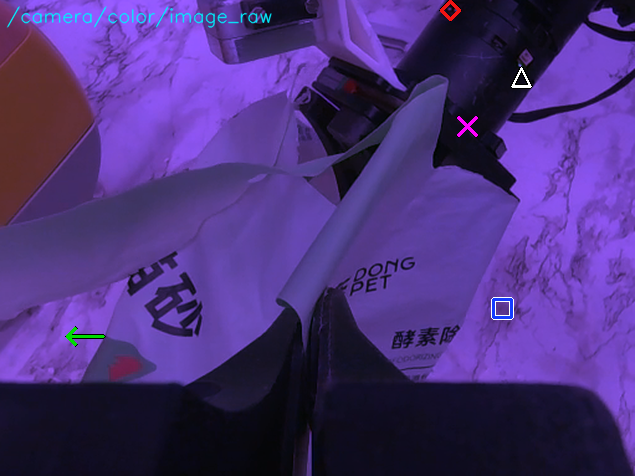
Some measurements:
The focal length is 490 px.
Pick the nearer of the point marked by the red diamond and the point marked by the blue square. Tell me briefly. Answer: Going with the point marked by the red diamond.
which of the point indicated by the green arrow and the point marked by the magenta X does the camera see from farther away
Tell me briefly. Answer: It's the point indicated by the green arrow.
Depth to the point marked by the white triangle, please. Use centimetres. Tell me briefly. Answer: Roughly 20.4 centimeters from the viewpoint.
